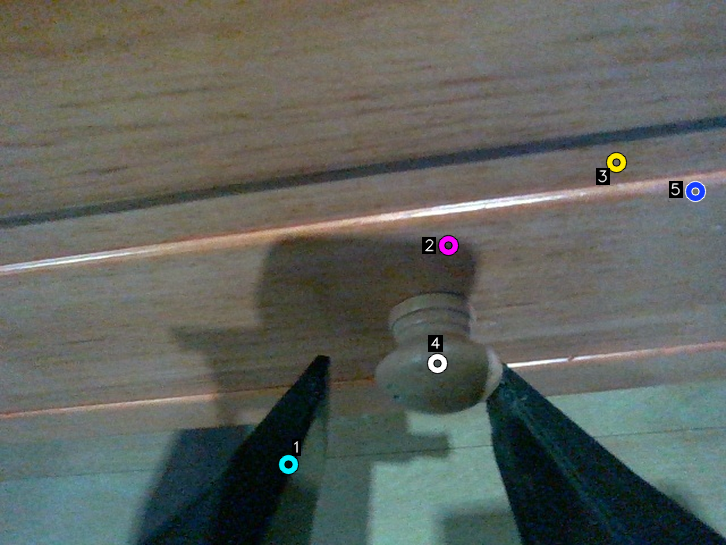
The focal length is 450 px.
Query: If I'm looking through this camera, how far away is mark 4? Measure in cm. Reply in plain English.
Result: About 7.9 cm.
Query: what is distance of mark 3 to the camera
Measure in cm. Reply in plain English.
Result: I'd estimate 6.4 cm.
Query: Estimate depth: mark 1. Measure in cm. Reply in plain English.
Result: I'd estimate 6.9 cm.
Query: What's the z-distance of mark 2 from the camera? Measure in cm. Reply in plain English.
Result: Looks like 7.4 cm.
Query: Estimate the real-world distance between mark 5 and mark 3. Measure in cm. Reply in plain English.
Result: I'd say 1.5 cm.
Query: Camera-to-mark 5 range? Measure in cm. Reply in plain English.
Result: Its depth is about 6.7 cm.
